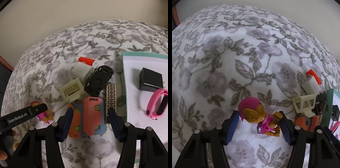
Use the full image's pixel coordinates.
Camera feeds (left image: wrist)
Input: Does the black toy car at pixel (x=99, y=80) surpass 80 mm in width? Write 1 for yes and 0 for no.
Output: 0
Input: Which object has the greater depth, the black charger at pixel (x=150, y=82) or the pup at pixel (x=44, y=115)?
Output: pup
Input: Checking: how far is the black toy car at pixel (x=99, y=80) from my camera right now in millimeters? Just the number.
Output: 158
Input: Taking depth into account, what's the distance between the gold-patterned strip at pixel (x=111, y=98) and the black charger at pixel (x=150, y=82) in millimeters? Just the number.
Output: 85
